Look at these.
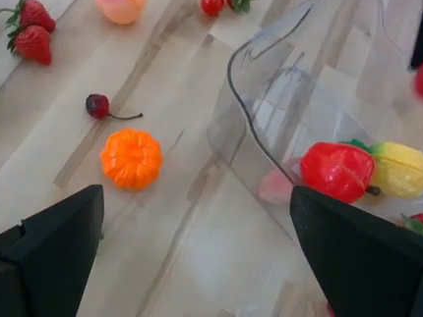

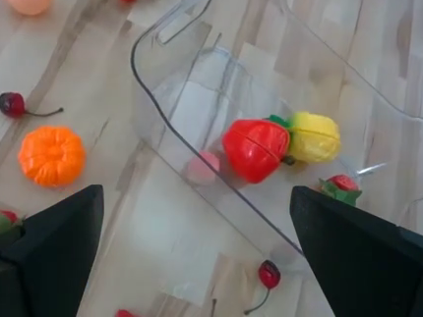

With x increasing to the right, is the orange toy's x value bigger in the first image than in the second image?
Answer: Yes.
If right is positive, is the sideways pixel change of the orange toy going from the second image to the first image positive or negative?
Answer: Positive.
